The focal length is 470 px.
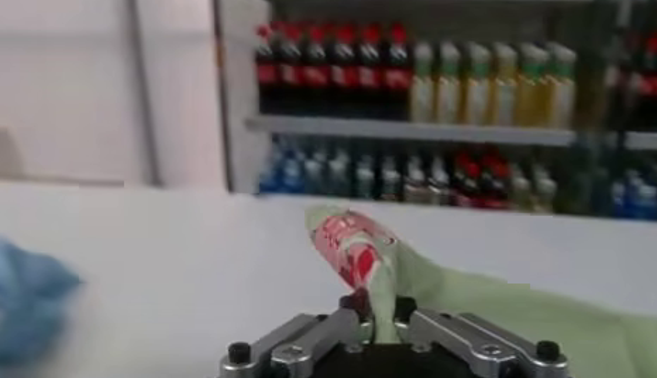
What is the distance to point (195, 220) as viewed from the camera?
54.4 centimetres

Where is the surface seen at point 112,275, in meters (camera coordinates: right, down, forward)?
(-0.202, 0.081, 0.442)

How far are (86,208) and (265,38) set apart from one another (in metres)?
0.796

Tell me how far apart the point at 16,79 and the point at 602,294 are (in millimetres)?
2317

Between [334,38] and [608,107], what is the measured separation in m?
0.700

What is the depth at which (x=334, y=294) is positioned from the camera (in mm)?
415

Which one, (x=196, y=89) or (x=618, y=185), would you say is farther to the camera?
(x=196, y=89)

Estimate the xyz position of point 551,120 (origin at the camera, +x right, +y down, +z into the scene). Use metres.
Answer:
(0.585, -0.179, 1.186)

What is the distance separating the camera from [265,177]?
1.361m

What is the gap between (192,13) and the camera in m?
1.768

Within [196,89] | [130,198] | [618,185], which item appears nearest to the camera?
[130,198]

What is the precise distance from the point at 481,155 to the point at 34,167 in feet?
6.496

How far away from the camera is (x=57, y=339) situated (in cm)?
36.5

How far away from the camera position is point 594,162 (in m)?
1.116

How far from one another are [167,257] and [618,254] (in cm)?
46.5

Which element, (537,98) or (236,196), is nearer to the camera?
(236,196)

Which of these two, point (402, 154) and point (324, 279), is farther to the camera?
point (402, 154)

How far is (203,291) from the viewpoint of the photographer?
1.379 feet

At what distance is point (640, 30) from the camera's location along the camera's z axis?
99.2cm

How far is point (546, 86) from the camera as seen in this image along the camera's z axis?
117.0cm

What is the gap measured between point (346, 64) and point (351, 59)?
18 mm

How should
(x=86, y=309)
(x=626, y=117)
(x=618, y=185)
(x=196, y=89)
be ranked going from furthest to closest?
(x=196, y=89)
(x=618, y=185)
(x=626, y=117)
(x=86, y=309)

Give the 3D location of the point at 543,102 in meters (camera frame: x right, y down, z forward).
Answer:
(0.560, -0.225, 1.182)
